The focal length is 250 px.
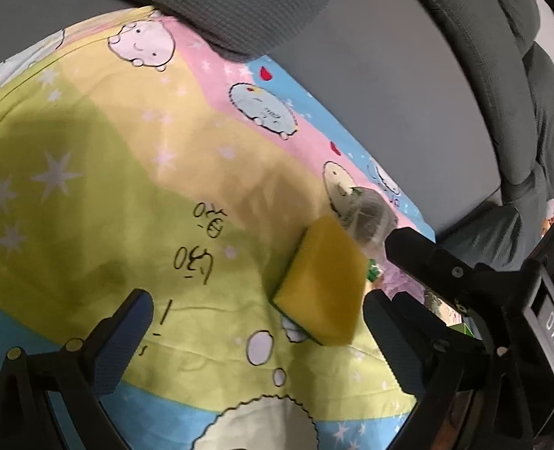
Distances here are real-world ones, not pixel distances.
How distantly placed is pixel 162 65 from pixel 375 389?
1.200 ft

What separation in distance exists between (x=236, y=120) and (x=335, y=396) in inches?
10.77

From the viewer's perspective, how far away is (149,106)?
0.152 m

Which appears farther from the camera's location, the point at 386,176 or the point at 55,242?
the point at 386,176

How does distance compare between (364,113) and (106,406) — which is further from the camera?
(364,113)

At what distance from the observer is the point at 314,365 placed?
0.169m

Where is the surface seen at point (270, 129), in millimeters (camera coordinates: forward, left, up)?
(268, 7, 107)

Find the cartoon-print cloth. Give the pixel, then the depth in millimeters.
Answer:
(66, 206), 91 millimeters

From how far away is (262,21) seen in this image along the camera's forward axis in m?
0.217

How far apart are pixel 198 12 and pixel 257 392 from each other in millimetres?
341

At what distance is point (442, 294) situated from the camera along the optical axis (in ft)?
0.286

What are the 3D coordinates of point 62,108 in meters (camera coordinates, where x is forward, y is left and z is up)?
(0.090, 0.117, 0.064)

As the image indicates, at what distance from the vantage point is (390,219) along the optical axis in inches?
9.68

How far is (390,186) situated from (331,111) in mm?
194

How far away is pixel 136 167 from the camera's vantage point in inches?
5.42

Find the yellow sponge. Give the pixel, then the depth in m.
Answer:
(320, 280), 0.166 m

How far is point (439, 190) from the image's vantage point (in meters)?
0.552

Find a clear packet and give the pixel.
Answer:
(367, 214)

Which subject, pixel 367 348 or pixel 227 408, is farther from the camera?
pixel 367 348

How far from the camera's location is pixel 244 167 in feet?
0.691
